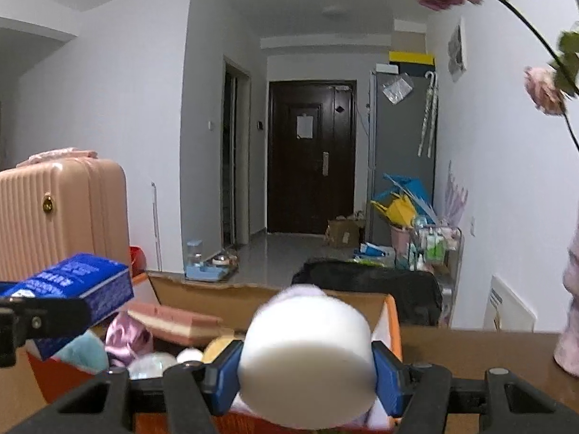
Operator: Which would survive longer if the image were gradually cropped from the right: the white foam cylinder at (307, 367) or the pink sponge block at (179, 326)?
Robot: The pink sponge block
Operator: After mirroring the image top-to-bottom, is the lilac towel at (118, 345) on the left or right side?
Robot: Left
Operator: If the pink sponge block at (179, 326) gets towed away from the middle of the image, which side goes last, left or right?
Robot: Right
